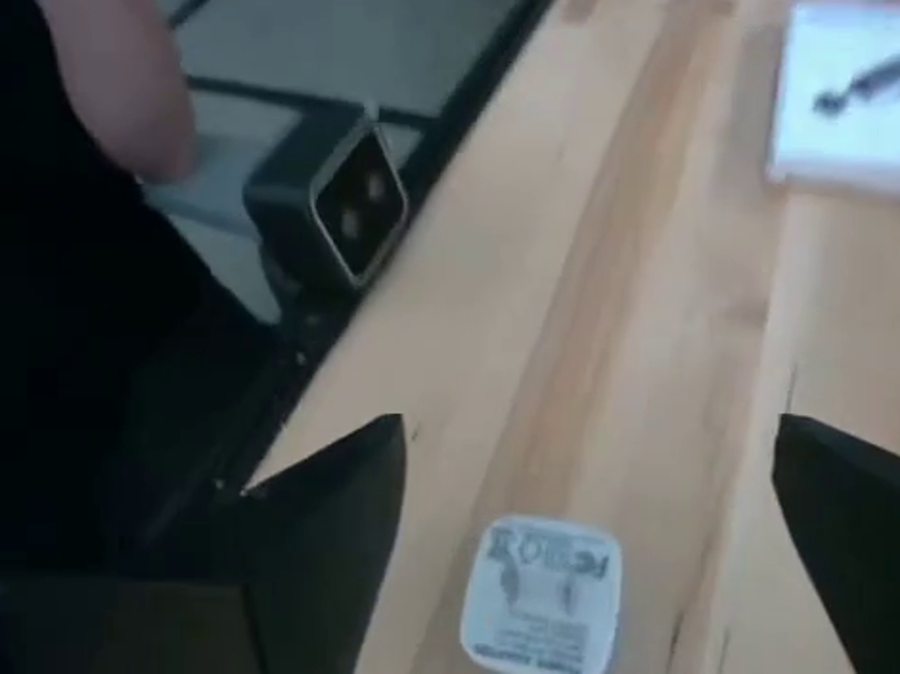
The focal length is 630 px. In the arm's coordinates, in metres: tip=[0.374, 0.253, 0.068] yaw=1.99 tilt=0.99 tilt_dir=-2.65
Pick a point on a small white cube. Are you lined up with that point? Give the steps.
Small white cube: pixel (539, 594)
Where the gripper would land, going straight down: (610, 530)
Gap right in the image ≈ -0.015 m
Gap up in the image ≈ -0.015 m
Image right, in the arm's axes = (cos(yaw), sin(yaw)) = (cos(1.99), sin(1.99)) = (-0.407, 0.913)
Image up, in the arm's axes = (-sin(yaw), cos(yaw)) = (-0.913, -0.407)
Move = gap right · image right + gap up · image up = -0.015 · (-0.407, 0.913) + (-0.015) · (-0.913, -0.407) = (0.020, -0.008) m
New position = tip + move = (0.374, 0.253) + (0.020, -0.008) = (0.394, 0.245) m
Distance to move = √(0.020² + (-0.008)²) = 0.022 m
Lined up (within 0.02 m)? 0.022 ≥ 0.02, so no
